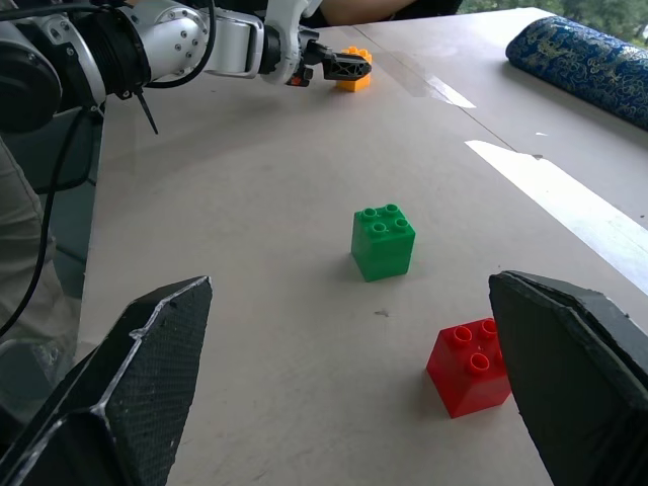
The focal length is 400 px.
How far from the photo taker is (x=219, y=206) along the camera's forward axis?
320mm

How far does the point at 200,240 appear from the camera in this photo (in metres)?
0.292

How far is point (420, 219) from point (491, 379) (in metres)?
0.153

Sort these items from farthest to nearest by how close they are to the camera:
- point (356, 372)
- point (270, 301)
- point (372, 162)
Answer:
point (372, 162)
point (270, 301)
point (356, 372)

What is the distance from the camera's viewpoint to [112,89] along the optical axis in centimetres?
31.6

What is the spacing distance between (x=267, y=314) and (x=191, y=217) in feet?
0.374

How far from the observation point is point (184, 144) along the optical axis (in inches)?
15.25

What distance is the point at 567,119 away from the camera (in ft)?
1.377

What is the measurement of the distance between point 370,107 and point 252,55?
0.138 m

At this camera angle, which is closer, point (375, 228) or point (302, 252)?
point (375, 228)

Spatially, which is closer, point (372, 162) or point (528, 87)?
point (372, 162)

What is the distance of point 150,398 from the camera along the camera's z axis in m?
0.067

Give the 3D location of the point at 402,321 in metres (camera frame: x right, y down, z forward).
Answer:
(0.049, 0.046, 0.241)

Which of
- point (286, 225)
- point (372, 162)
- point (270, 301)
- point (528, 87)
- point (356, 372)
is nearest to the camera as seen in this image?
point (356, 372)

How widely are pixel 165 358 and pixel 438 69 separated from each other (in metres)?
0.545

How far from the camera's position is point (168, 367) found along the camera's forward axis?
0.246 ft

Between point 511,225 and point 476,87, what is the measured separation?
0.829ft

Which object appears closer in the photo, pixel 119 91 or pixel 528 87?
pixel 119 91

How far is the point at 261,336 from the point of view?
23.4 centimetres

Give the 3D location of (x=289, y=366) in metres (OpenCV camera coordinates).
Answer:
(-0.018, 0.067, 0.221)

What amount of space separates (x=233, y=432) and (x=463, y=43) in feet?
2.036

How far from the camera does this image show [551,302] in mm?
75

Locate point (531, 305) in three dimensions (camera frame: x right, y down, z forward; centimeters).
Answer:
(4.3, 1.2, 8.0)
